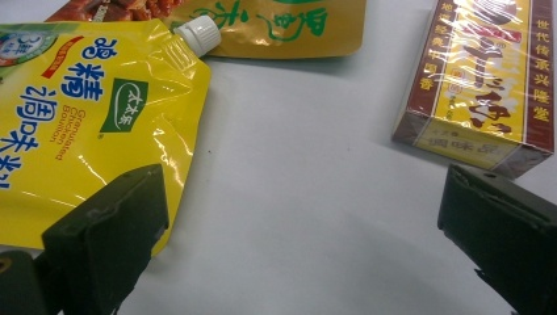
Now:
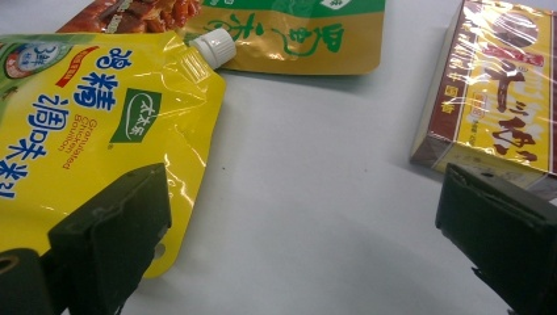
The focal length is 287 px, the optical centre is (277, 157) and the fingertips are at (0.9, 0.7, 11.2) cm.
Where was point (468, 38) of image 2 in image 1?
[448, 17]
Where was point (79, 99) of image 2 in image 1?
[66, 89]
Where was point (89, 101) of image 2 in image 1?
[76, 91]
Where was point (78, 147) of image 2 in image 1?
[69, 138]
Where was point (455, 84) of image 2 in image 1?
[434, 62]
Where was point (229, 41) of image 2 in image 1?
[213, 28]
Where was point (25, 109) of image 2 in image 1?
[13, 101]
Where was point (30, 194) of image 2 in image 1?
[25, 185]
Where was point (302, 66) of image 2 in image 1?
[287, 50]
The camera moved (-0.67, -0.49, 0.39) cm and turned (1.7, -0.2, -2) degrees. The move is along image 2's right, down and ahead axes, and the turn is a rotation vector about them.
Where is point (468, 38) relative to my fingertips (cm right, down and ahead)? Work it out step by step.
Match in image 1: (448, 17)
Lens distortion: small
With the camera's turn undone = (448, 17) rotated by (-1.7, 0.2, 2) degrees = (452, 33)
Shift in x = 452 - 468 = -16 px
Pixels from centre = 452 - 277 = 175 px
Depth = (focal length · move right - pixels from centre · move ahead) / shift = (287 · (-0.67) - 175 · 0.39) / (-16) = (-192.29 - 68.25) / (-16) = -260.54 / (-16) = 16.3 cm
Right of the camera = (x - centre x) · depth / focal length = (468 - 277) · 16.3 / 287 = 10.8 cm
Down from the camera = (y - centre y) · depth / focal length = (38 - 157) · 16.3 / 287 = -6.8 cm
From the fingertips = (right, down, depth) - fingertips = (10.8, -6.8, 16.3) - (0.9, 0.7, 11.2) = (9.9, -7.5, 5.1) cm
Would closing now pinch that exact spot? no
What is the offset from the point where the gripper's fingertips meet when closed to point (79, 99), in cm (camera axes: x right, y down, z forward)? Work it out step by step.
Match in image 1: (66, 89)
Lens distortion: small
With the camera's turn undone = (66, 89) rotated by (-1.7, 0.2, 2) degrees = (71, 91)
Shift in x = 71 - 79 = -8 px, too small to triangulate
Depth by eye ≈ 15.2 cm
Right of the camera = (x - centre x) · depth / focal length = (79 - 277) · 15.2 / 287 = -10.5 cm
Down from the camera = (y - centre y) · depth / focal length = (99 - 157) · 15.2 / 287 = -3.1 cm
From the fingertips = (right, down, depth) - fingertips = (-10.5, -3.1, 15.2) - (0.9, 0.7, 11.2) = (-11.4, -3.8, 4.0) cm
Would closing now pinch that exact spot? no
